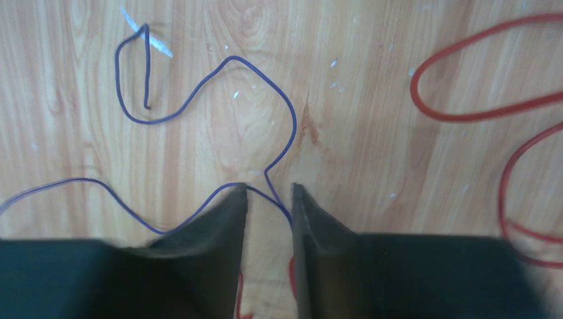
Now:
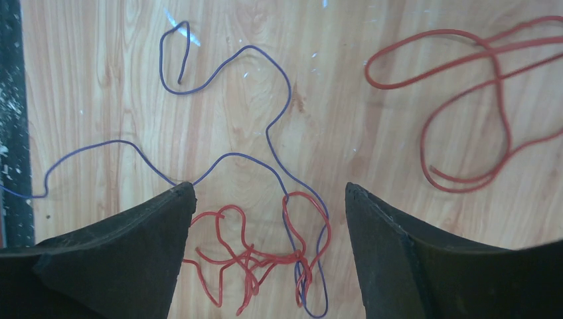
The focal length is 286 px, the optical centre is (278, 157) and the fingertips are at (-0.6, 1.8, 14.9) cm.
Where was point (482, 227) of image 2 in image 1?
out of view
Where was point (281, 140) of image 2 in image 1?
[288, 181]
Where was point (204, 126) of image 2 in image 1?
[185, 164]
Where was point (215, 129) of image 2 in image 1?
[199, 167]
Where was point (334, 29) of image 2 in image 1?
[363, 23]
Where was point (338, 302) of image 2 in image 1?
out of view
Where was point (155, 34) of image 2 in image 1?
[113, 42]
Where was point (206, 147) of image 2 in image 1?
[189, 190]
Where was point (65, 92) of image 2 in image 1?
[11, 121]
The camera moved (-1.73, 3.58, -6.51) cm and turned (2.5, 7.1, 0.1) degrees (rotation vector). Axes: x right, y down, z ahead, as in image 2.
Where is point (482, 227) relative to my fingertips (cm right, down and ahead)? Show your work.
In image 1: out of view, so can't triangulate
Depth by eye ≈ 26.3 cm
Right of the camera ≈ 19.0 cm
Down from the camera ≈ 6.5 cm
From the fingertips = (right, down, depth) − fingertips = (19.0, 6.5, 26.3) − (-0.6, 1.8, 14.9) = (19.6, 4.7, 11.4) cm
Between the fingers? no
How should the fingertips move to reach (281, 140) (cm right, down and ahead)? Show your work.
In image 1: (288, 181)
Lens distortion: small
Without the rotation = (288, 181) rotated by (-2.5, -7.1, -0.1) degrees = (252, 194)
Shift in y = 194 − 140 = 54 px
Pixels from centre = 194 − 157 = 37 px
Depth = (focal length × move down − pixels from centre × move ahead) / shift = (286 × 3.58 − 37 × (-6.51)) / 54 = (1023.88 − (-240.87)) / 54 = 1264.75 / 54 = 23.4 cm
Right of the camera = (x − centre x) × depth / focal length = (281 − 278) × 23.4 / 286 = 0.2 cm
Down from the camera = (y − centre y) × depth / focal length = (140 − 157) × 23.4 / 286 = -1.4 cm
From the fingertips = (right, down, depth) − fingertips = (0.2, -1.4, 23.4) − (-0.6, 1.8, 14.9) = (0.8, -3.2, 8.5) cm
Between the fingers? no
